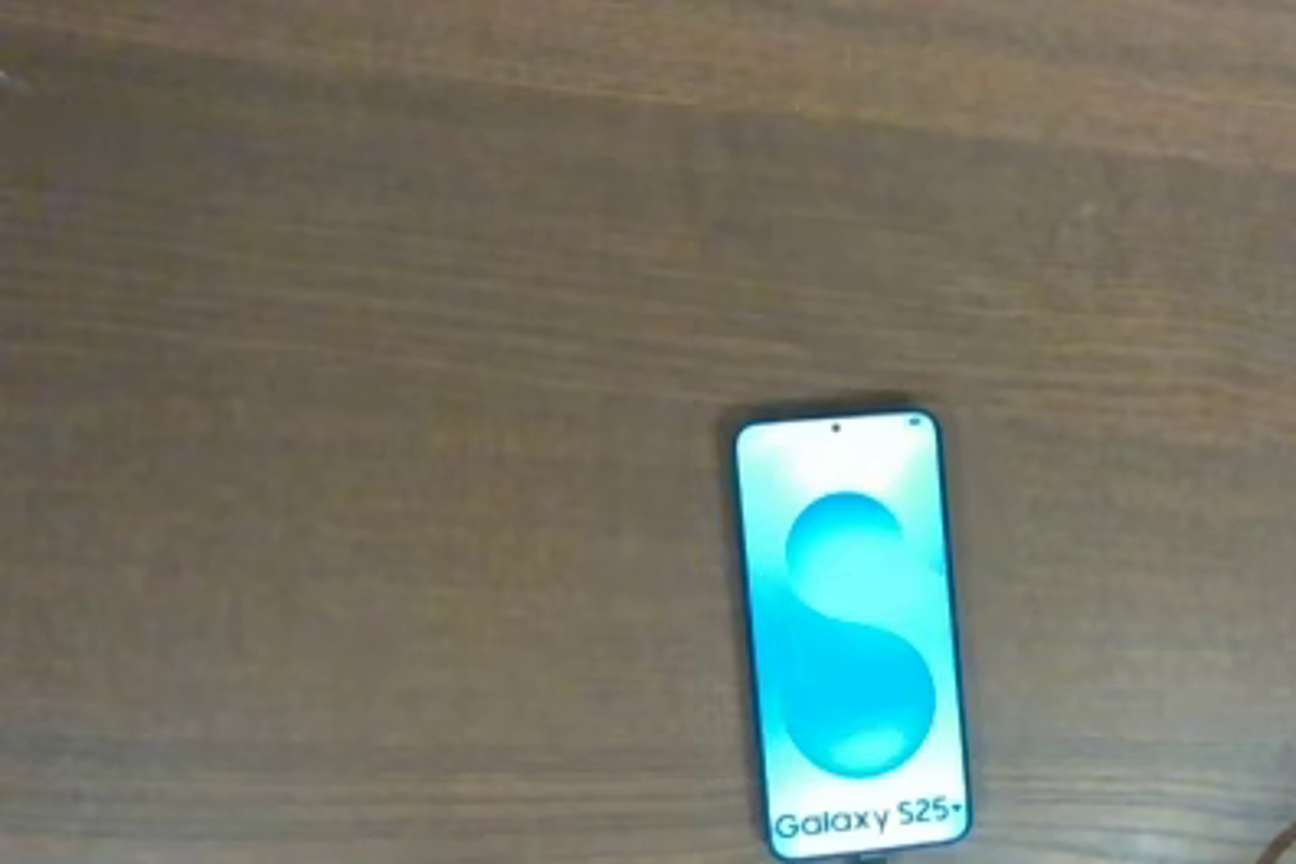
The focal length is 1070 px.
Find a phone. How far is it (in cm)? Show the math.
Location: (839, 476)
Edges: (834, 417), (872, 850)
Size in pixels = √((872 − 834)² + (850 − 417)²) = 435 px
Physical size ≈ 15.8 cm
Depth = focal length × physical size / size in pixels = 1070 × 15.8 / 435 = 38.9 cm
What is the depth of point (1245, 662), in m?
0.41
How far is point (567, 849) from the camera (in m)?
0.38
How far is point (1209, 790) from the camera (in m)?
0.41
